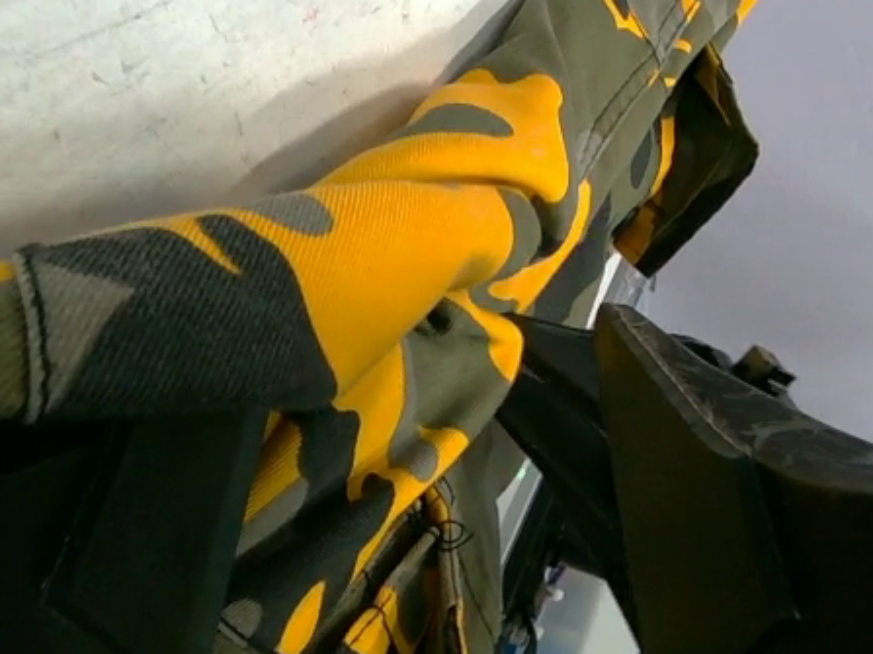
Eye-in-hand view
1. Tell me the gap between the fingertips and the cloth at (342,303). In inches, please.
~2.1 inches
